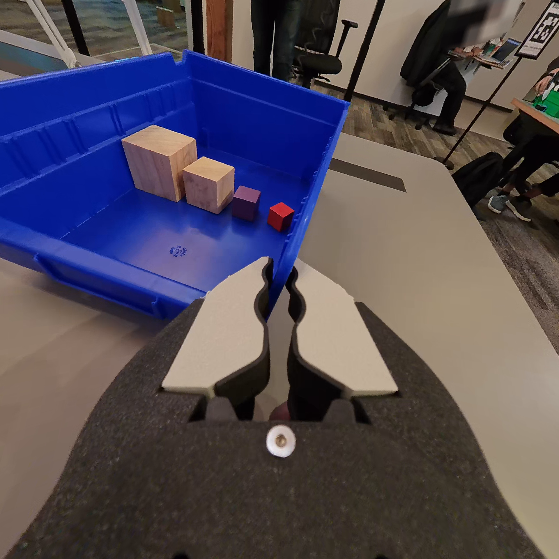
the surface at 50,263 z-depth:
134 mm
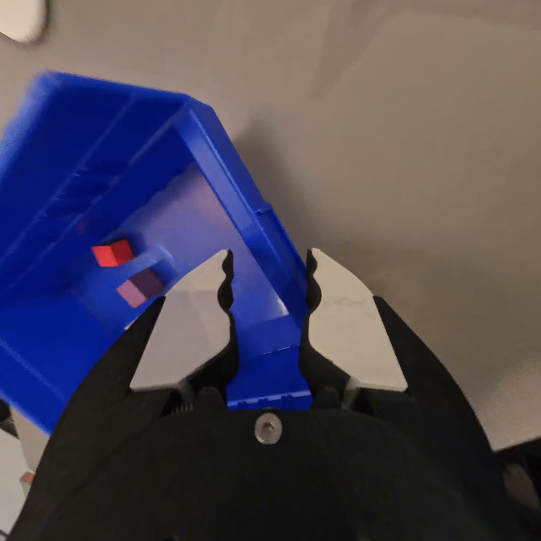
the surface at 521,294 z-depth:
152 mm
